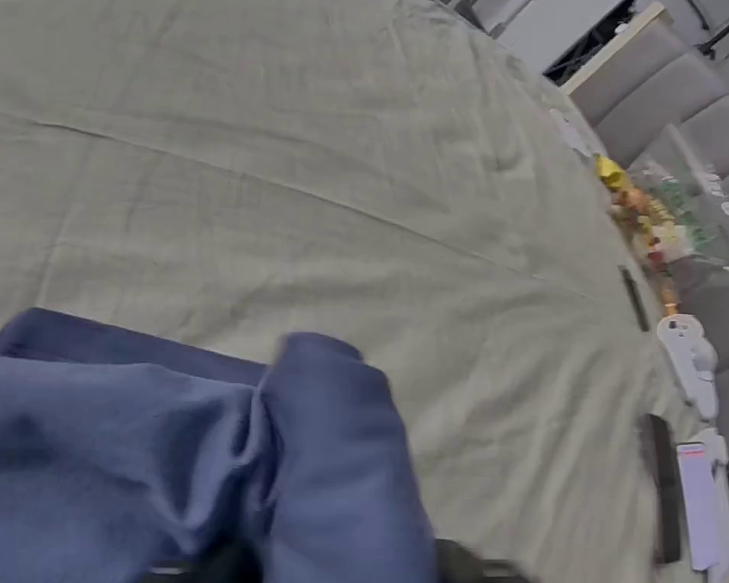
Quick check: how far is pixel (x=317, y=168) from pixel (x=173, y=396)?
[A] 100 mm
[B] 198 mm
B
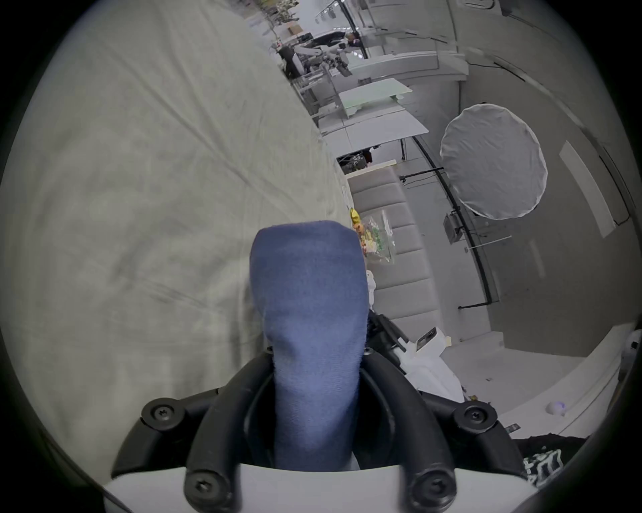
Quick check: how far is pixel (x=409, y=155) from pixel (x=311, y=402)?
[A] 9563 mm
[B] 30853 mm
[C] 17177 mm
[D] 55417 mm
A
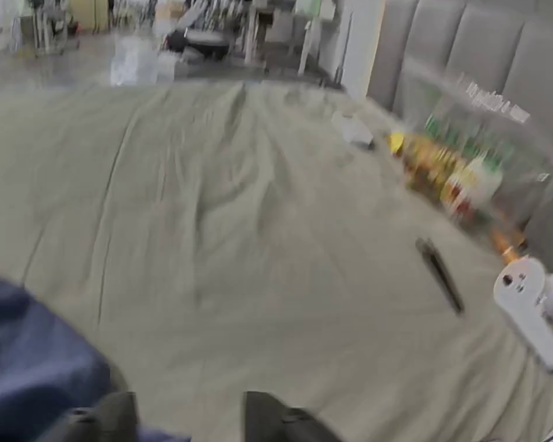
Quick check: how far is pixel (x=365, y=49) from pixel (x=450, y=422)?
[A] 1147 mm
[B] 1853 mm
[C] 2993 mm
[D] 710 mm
C
